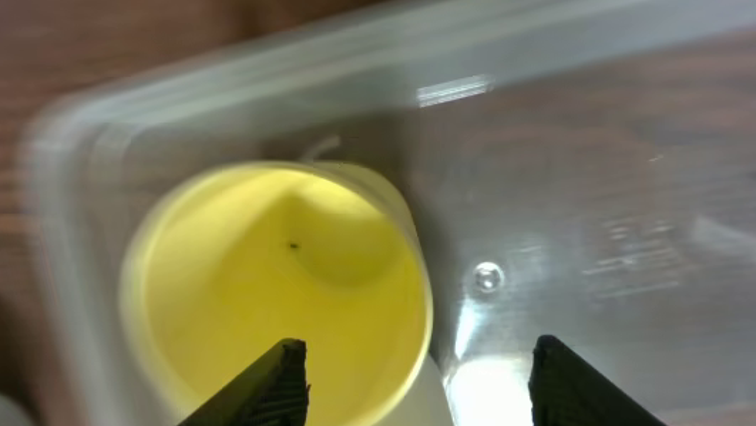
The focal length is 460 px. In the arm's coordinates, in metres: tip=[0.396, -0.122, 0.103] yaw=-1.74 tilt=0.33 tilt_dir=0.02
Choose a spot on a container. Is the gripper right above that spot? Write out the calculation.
Container: pixel (624, 177)
Spot straight below the gripper: (423, 242)
Gap right in the image ≈ 0.083 m
Gap up in the image ≈ 0.030 m
Image right, in the arm's axes = (cos(yaw), sin(yaw)) = (cos(-1.74), sin(-1.74)) = (-0.168, -0.986)
Image up, in the arm's axes = (-sin(yaw), cos(yaw)) = (0.986, -0.168)
Move = gap right × image right + gap up × image up = 0.083 × (-0.168, -0.986) + 0.030 × (0.986, -0.168) = (0.016, -0.087) m
Target = tip + move = (0.396, -0.122) + (0.016, -0.087) = (0.412, -0.209) m
Length of the move = √(0.016² + (-0.087)²) = 0.088 m
Lined up (within 0.02 m)? 0.088 ≥ 0.02, so no
